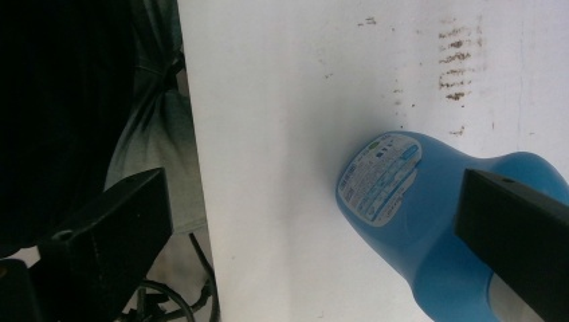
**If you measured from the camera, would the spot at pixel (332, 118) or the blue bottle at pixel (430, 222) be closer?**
the blue bottle at pixel (430, 222)

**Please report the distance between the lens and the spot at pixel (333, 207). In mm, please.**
275 millimetres

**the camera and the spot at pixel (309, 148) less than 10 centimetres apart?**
nope

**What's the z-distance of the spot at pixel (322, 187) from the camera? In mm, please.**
272 millimetres

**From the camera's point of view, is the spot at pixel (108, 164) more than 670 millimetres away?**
nope

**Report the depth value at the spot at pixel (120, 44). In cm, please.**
33.8 centimetres

